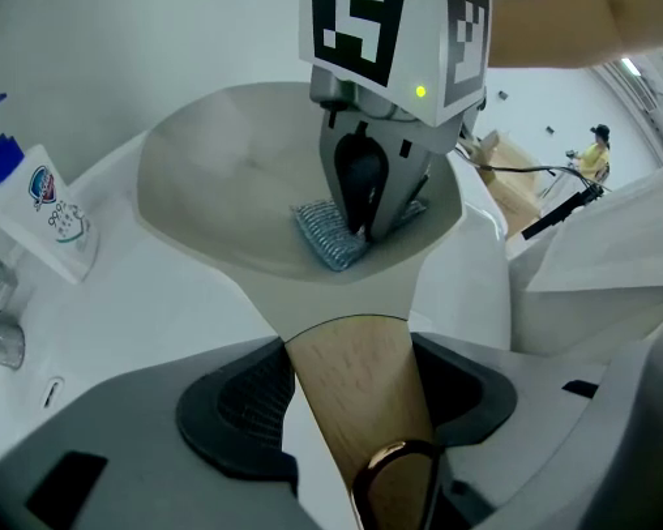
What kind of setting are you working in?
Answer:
I'm working over a white sink in a room with white walls.
The scrubber at 330,233 is how far from the camera? (Unit: centimeters) Answer in JSON.
Answer:
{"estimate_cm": 18.9}
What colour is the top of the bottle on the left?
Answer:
Blue
Compute the depth of point 405,296 in camera coordinates. (Unit: centimeters) Answer in JSON.
Answer:
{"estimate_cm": 9.5}
Can you tell how far point 339,128 is from the camera? (Unit: centimeters) Answer in JSON.
Answer:
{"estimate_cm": 12.9}
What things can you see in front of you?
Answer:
I can see a pan-like utensil with a wooden handle, a scrubbing pad, another gripper, a white bottle, a sink and a person in the background.
